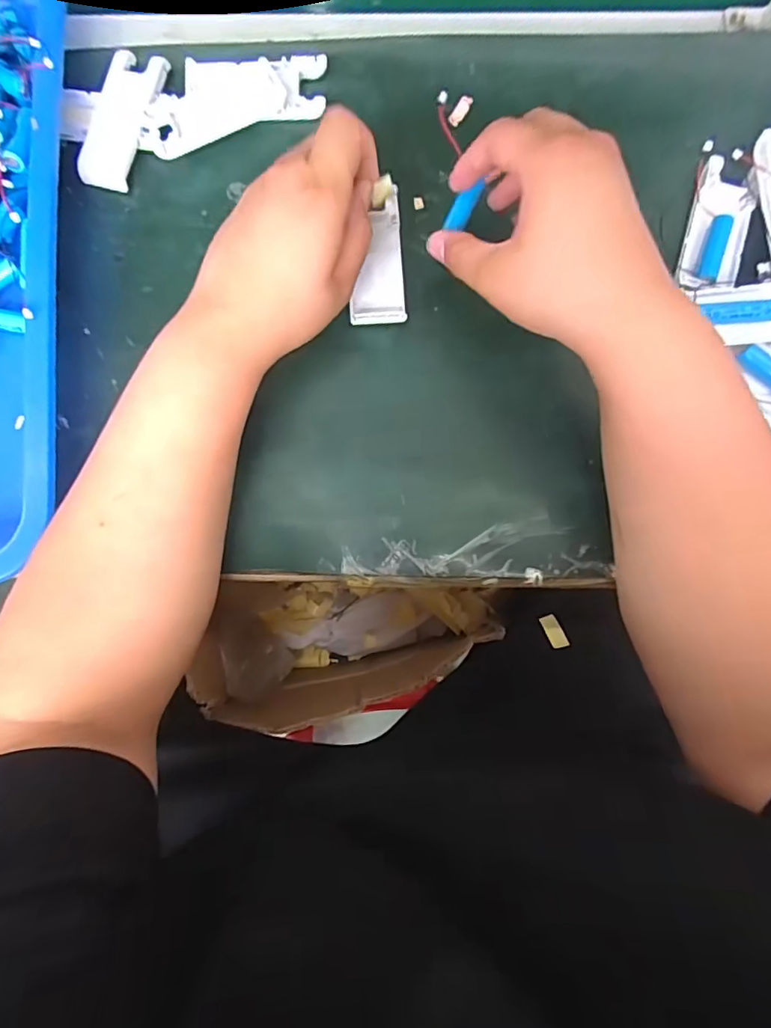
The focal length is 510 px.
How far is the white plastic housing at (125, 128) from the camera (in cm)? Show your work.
Edges: (153, 56), (107, 190)
True size ≈ 10.6 cm
Apparent size = sqrt((153 - 107)^2 + (190 - 56)^2) = 142 px
Distance from the camera = focal length * true size / apparent size = 510 * 10.6 / 142 = 38.1 cm
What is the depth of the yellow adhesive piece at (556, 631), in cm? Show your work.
Edges: (545, 615), (563, 649)
True size ≈ 3.8 cm
Apparent size = sqrt((563 - 545)^2 + (649 - 615)^2) = 38 px
Distance from the camera = focal length * true size / apparent size = 510 * 3.8 / 38 = 51.0 cm
